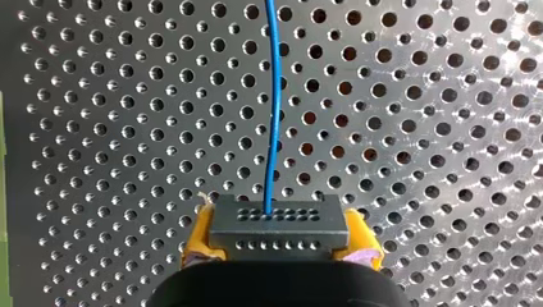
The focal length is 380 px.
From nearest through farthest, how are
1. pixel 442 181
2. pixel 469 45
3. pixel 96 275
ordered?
pixel 469 45 → pixel 442 181 → pixel 96 275

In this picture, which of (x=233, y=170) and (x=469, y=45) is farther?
(x=233, y=170)

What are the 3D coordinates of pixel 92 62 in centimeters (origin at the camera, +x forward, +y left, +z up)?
(25.2, 11.8, 6.7)

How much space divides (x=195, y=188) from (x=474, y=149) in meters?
0.180

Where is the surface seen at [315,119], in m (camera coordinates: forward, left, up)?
(0.247, -0.027, 0.029)

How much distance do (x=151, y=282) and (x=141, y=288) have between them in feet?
0.034

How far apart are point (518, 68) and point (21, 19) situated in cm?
30.9

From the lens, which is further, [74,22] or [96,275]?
[96,275]

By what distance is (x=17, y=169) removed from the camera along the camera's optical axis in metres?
0.279

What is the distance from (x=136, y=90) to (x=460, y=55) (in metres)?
0.201

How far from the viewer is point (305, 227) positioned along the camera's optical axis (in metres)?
0.110

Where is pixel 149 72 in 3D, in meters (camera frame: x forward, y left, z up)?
(0.249, 0.080, 0.059)

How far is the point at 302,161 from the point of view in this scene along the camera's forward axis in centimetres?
25.0

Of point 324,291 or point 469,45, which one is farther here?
point 469,45

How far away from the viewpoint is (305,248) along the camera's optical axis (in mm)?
111

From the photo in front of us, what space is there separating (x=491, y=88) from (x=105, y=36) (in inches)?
9.36

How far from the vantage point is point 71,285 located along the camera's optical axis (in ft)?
0.977

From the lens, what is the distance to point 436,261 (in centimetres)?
25.5

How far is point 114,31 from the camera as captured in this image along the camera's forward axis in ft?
0.806

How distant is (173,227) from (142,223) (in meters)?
0.023

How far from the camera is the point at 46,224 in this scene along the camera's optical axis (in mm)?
287

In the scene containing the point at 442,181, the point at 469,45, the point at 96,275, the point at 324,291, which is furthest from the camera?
the point at 96,275

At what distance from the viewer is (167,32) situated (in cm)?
24.1
